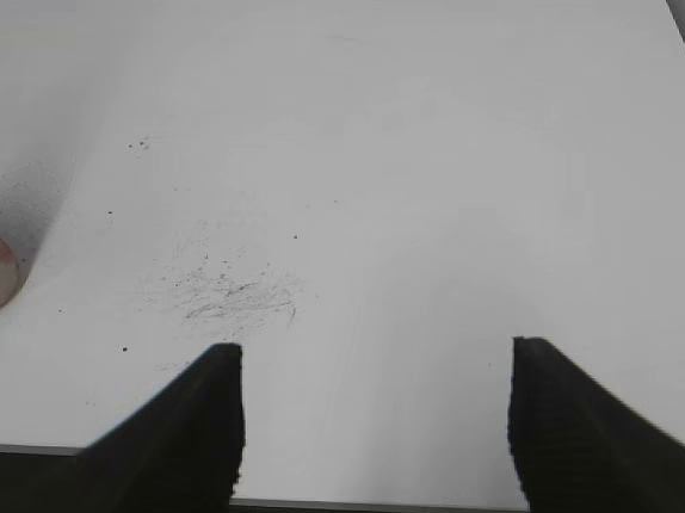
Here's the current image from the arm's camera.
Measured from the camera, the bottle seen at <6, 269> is 15.4 in away.
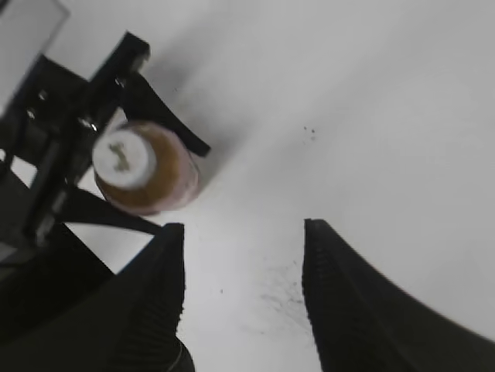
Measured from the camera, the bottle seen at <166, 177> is 9.9 in away.
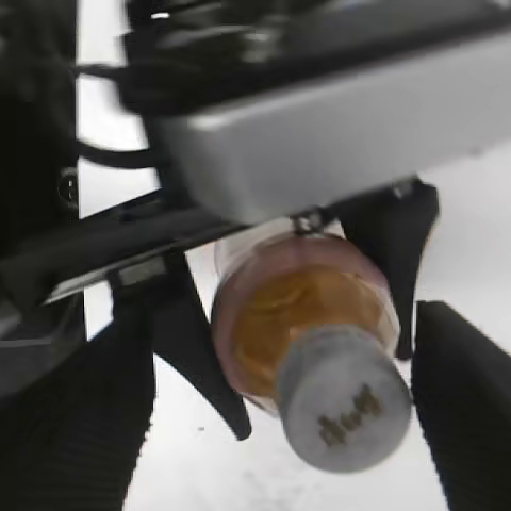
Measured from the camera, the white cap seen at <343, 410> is 4.2 in away.
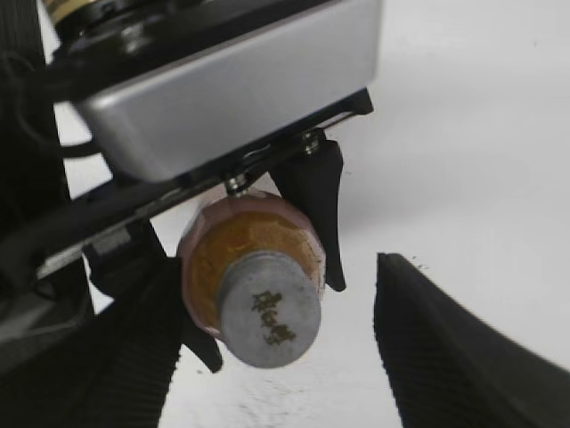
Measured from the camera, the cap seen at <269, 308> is 4.6 in away.
